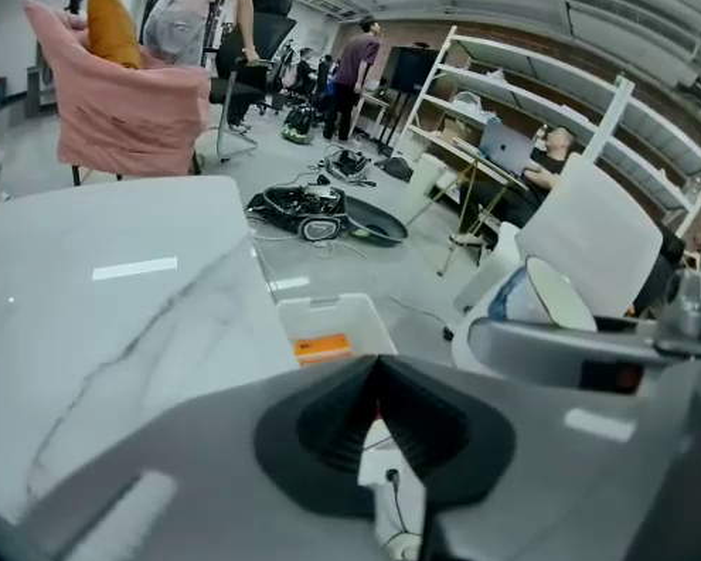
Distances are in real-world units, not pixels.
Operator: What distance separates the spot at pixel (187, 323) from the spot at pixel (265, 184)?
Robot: 1238 mm.
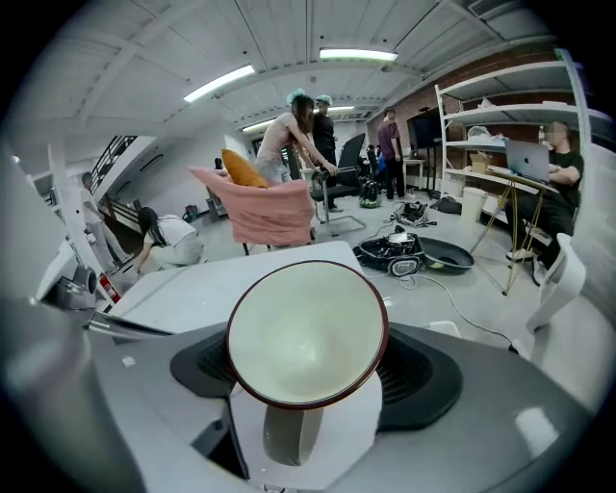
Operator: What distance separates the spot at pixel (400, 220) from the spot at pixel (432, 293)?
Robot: 1068 mm.
